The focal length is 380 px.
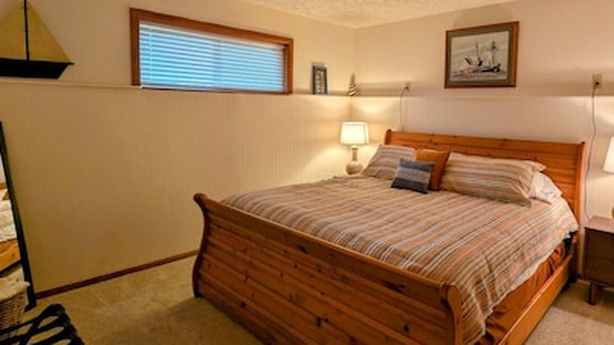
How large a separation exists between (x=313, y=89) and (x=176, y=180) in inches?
69.4

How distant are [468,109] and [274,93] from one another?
197 cm

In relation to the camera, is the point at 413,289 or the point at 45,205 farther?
the point at 45,205

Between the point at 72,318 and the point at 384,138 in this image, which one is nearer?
the point at 72,318

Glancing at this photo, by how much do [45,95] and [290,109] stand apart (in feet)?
6.74

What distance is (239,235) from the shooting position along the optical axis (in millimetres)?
2540

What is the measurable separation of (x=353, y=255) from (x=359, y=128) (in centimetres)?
270

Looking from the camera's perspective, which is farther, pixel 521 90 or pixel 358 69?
pixel 358 69

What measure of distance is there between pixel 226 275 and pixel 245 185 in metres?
1.40

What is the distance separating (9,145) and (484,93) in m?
3.72

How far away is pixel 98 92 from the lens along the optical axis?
3038 millimetres

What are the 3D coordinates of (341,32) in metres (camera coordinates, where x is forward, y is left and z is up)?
(4.45, -0.44, 1.70)

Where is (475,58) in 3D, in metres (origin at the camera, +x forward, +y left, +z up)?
(3.40, -1.65, 1.10)

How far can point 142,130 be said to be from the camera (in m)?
3.27

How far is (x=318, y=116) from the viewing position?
437cm

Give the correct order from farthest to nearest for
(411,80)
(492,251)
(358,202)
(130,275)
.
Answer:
(411,80)
(130,275)
(358,202)
(492,251)

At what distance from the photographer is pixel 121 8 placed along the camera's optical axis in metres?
3.02

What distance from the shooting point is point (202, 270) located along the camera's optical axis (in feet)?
9.44

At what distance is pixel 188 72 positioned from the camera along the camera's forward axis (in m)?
3.53

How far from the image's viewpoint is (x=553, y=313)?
2.43 meters

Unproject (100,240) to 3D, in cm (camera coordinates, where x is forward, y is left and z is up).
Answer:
(321, 153, -49)

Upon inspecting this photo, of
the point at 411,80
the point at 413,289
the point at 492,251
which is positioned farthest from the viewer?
the point at 411,80

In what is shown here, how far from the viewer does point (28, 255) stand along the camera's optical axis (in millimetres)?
2947
